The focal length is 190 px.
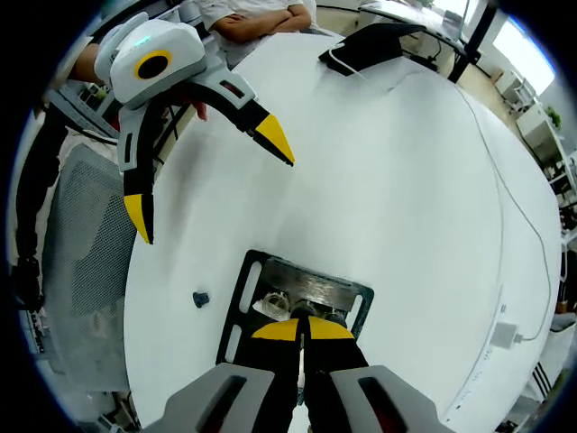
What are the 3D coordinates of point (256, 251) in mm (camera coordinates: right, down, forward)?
(-43, 22, 189)

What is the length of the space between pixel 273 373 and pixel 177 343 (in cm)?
21.4

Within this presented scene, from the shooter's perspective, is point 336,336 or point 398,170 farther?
point 398,170

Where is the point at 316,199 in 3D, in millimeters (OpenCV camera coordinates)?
(19, -31, 201)

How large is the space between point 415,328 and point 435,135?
10.74 inches

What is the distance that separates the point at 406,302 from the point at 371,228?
3.65 inches

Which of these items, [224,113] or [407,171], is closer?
[224,113]

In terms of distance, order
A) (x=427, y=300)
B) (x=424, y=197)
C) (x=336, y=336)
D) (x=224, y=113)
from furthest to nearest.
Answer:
(x=424, y=197) > (x=427, y=300) > (x=224, y=113) > (x=336, y=336)

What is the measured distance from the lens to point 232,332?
176 mm

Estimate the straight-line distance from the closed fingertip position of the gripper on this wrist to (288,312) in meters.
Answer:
0.02

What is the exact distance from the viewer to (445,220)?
7.47 inches

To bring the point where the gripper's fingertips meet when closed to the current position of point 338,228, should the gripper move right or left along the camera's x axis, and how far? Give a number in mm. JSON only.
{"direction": "right", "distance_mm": 37}

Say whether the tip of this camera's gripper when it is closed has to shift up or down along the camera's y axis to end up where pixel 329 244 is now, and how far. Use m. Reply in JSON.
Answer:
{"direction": "up", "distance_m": 0.047}

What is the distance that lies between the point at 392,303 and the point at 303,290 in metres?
0.11

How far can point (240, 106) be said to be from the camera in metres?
0.13

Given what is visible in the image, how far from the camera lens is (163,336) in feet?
0.59

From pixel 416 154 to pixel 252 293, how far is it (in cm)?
26.4

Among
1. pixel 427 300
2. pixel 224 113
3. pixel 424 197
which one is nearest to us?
pixel 224 113

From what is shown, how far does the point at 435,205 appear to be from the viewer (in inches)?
7.63

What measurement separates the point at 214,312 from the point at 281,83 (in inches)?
13.26

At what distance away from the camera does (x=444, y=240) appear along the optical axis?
18.6 cm

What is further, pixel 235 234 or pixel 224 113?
pixel 235 234

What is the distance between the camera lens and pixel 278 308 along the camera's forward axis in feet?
0.45

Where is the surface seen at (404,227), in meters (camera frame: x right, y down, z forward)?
(0.118, -0.002, 0.191)

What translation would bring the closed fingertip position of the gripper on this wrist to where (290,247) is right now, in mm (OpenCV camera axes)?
(-12, -43, 67)

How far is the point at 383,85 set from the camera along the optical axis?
0.769 ft

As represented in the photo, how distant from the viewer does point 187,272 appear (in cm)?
19.3
